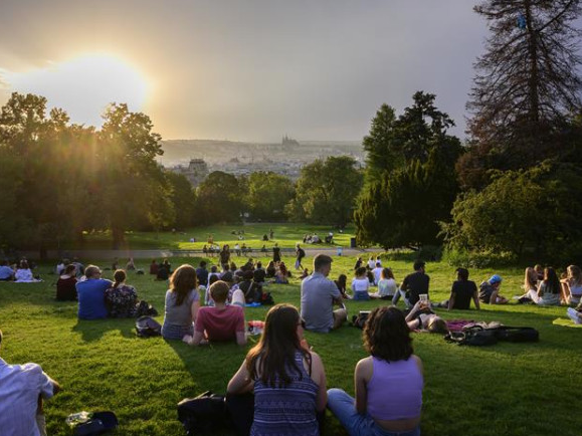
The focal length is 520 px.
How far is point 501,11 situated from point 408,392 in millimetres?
33595

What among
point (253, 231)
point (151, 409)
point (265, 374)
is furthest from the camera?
point (253, 231)

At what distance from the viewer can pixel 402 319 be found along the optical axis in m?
4.75

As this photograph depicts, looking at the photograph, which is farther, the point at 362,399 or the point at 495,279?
the point at 495,279

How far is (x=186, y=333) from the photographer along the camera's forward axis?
28.5 ft

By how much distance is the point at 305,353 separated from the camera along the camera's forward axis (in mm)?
4587

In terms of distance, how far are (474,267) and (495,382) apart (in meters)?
22.4

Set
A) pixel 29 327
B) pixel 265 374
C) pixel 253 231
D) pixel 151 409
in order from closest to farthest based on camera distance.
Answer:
pixel 265 374
pixel 151 409
pixel 29 327
pixel 253 231

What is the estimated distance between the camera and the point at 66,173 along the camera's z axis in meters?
40.3

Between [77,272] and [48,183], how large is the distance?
20848 mm

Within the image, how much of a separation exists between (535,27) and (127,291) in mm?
30781

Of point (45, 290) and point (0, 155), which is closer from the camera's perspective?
point (45, 290)

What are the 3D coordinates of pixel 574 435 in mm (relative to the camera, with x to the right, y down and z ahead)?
(2953, 2271, 5512)

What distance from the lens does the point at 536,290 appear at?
1651cm

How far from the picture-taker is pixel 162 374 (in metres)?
7.00

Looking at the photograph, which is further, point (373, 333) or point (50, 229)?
point (50, 229)

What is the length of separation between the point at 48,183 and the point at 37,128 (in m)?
6.11

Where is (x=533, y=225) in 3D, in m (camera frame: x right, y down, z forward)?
(12.27, 0.38, 26.73)

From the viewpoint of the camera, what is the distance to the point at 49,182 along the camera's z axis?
1568 inches

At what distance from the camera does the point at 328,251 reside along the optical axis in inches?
1812

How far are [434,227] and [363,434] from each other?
35.2 meters

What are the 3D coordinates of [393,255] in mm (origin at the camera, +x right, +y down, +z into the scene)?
(7752, 2862, 39488)

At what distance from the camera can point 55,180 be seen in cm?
3991
